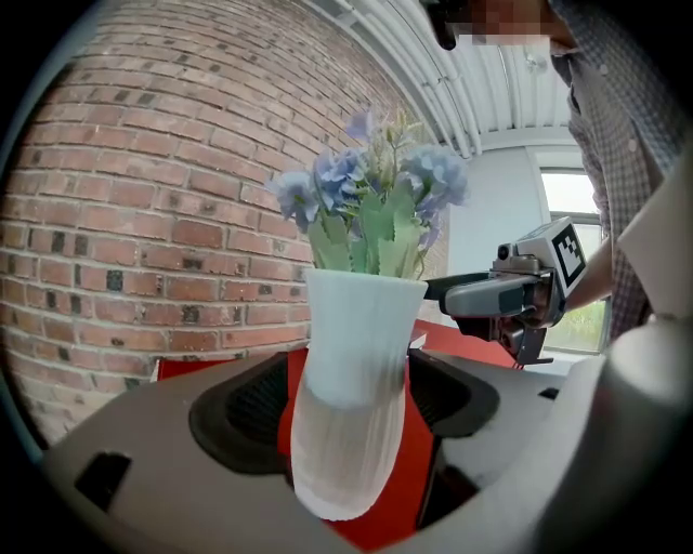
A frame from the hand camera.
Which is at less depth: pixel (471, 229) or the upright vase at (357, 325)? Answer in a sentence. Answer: In this photo, of pixel (471, 229) and the upright vase at (357, 325), the one closer to the camera is the upright vase at (357, 325).
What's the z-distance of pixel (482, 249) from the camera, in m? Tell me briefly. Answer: Pixel (482, 249) has a depth from the camera of 1.498 meters.
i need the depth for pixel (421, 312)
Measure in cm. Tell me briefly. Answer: The distance from the camera to pixel (421, 312) is 117.9 centimeters.
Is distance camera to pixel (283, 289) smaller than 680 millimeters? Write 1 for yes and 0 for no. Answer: 1
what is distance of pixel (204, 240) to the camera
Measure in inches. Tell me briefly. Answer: The z-distance from the camera to pixel (204, 240) is 11.0 inches.
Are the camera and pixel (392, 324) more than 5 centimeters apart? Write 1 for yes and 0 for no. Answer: 1
